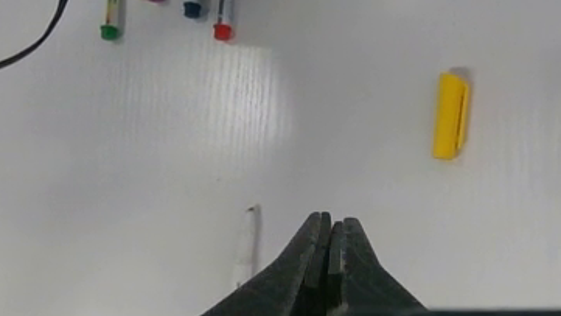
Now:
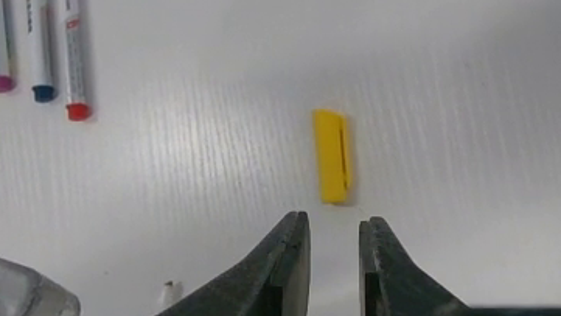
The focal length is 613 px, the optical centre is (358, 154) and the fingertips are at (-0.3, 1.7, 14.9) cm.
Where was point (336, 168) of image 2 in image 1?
[450, 130]
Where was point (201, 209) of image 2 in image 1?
[319, 138]
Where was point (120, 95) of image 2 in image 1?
[264, 24]
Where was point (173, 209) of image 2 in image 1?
[293, 133]
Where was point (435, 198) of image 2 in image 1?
[537, 176]
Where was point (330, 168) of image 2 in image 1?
[445, 129]
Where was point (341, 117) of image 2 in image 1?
[463, 85]
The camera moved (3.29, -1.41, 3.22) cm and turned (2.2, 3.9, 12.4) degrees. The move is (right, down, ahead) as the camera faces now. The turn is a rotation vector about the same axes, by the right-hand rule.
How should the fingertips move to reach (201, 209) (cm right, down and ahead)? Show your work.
Match in image 1: (319, 138)
Lens distortion: small
Without the rotation = (319, 138) rotated by (-2.2, -3.9, -12.4) degrees = (277, 175)
Shift in x = 277 − 201 = 76 px
Pixels from centre = 277 − 358 = -81 px
Depth = (focal length × move right − pixels from centre × move ahead) / shift = (613 × 3.29 − (-81) × 3.22) / 76 = (2016.77 − (-260.82)) / 76 = 2277.59 / 76 = 30.0 cm
Right of the camera = (x − centre x) × depth / focal length = (201 − 358) × 30.0 / 613 = -7.7 cm
Down from the camera = (y − centre y) × depth / focal length = (209 − 154) × 30.0 / 613 = 2.7 cm
From the fingertips = (right, down, depth) − fingertips = (-7.7, 2.7, 30.0) − (-0.3, 1.7, 14.9) = (-7.4, 1.0, 15.1) cm
Would closing now pinch that exact spot? no
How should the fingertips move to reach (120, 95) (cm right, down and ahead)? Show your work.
Match in image 1: (264, 24)
Lens distortion: small
Without the rotation = (264, 24) rotated by (-2.2, -3.9, -12.4) degrees = (198, 74)
Shift in x = 198 − 120 = 78 px
Pixels from centre = 198 − 358 = -160 px
Depth = (focal length × move right − pixels from centre × move ahead) / shift = (613 × 3.29 − (-160) × 3.22) / 78 = (2016.77 − (-515.2)) / 78 = 2531.97 / 78 = 32.5 cm
Right of the camera = (x − centre x) × depth / focal length = (120 − 358) × 32.5 / 613 = -12.6 cm
Down from the camera = (y − centre y) × depth / focal length = (95 − 154) × 32.5 / 613 = -3.1 cm
From the fingertips = (right, down, depth) − fingertips = (-12.6, -3.1, 32.5) − (-0.3, 1.7, 14.9) = (-12.3, -4.8, 17.6) cm
Would closing now pinch that exact spot? no
